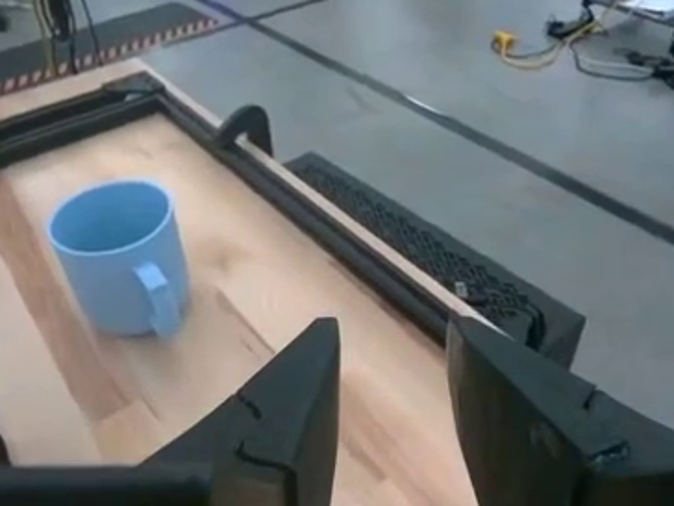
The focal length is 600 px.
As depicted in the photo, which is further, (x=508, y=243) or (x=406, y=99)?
(x=406, y=99)

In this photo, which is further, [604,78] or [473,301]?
[604,78]

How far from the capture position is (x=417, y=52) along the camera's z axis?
2858 mm

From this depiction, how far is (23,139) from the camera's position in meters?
0.653

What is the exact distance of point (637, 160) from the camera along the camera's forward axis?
6.856 ft

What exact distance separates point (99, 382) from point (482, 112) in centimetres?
221.3

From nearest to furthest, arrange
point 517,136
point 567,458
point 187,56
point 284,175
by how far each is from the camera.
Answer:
point 567,458 < point 284,175 < point 517,136 < point 187,56

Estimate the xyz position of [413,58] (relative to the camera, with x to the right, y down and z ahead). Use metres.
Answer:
(0.363, -0.918, 2.807)

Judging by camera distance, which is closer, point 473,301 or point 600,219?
point 473,301

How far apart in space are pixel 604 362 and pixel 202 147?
3.884ft

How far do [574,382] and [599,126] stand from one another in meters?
2.443

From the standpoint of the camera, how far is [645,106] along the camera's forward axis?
7.777 feet

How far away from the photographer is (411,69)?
2.723 metres

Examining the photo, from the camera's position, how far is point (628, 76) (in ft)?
8.437

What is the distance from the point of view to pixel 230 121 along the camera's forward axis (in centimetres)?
62.6

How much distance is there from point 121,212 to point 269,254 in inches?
5.00

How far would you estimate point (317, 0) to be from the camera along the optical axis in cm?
345.3

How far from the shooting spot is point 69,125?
675 mm

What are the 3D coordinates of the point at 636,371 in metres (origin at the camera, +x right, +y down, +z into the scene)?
(0.706, 0.279, 1.420)

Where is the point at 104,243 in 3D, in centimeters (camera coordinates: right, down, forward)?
(-17.6, -0.7, 45.4)

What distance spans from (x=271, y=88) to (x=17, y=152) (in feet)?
6.867

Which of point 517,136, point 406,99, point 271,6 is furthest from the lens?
point 271,6

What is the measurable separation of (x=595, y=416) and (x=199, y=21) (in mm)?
3580
